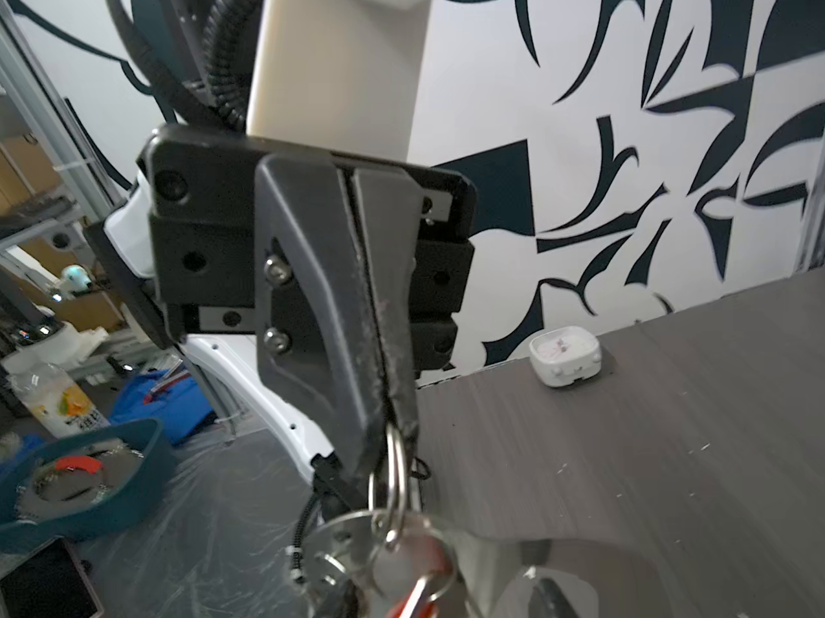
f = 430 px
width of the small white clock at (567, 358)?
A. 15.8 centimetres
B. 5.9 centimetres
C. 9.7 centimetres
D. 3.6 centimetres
C
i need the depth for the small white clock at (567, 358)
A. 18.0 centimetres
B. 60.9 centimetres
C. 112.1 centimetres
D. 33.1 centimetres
B
